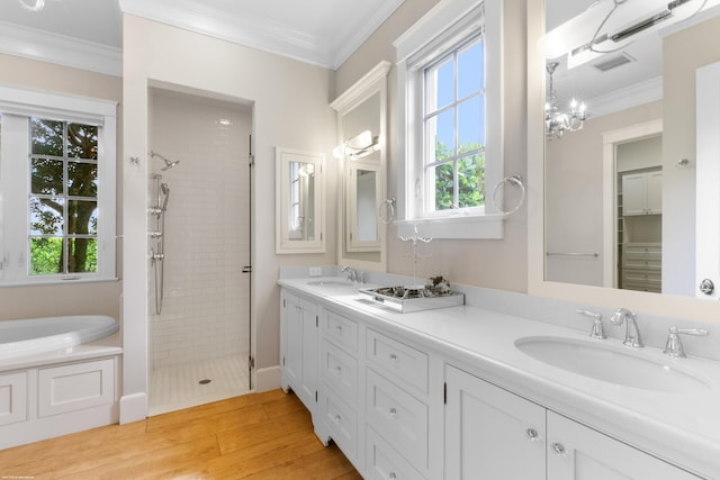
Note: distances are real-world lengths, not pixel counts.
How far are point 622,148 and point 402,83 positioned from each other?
1.44m

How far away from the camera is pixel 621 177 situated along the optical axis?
116 centimetres

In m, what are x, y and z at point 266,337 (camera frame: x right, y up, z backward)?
(-0.79, -0.83, -2.82)

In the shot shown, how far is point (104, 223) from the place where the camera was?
10.4ft

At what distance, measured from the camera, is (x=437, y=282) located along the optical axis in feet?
5.92

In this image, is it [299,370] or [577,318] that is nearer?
[577,318]

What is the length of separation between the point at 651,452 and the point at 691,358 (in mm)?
502

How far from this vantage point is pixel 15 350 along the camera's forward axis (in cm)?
208

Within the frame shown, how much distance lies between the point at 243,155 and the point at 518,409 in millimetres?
3454

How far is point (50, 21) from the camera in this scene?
2.68 metres

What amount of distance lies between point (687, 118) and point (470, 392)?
1.06 m

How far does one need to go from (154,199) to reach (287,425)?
2291 millimetres

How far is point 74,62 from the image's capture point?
2994 mm

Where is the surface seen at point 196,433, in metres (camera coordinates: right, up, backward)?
(-1.06, -1.25, -2.16)

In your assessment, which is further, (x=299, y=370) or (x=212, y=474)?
(x=299, y=370)

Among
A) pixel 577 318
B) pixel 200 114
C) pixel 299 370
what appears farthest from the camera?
pixel 200 114

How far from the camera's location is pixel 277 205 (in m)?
2.84

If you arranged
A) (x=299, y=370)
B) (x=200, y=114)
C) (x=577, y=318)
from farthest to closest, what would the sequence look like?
(x=200, y=114), (x=299, y=370), (x=577, y=318)

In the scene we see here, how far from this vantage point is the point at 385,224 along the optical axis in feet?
8.00

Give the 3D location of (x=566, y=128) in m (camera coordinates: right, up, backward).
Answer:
(0.82, 0.44, -1.32)

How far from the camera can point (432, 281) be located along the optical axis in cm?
184

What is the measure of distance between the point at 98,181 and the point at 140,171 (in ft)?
4.06

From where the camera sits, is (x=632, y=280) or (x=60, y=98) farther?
(x=60, y=98)
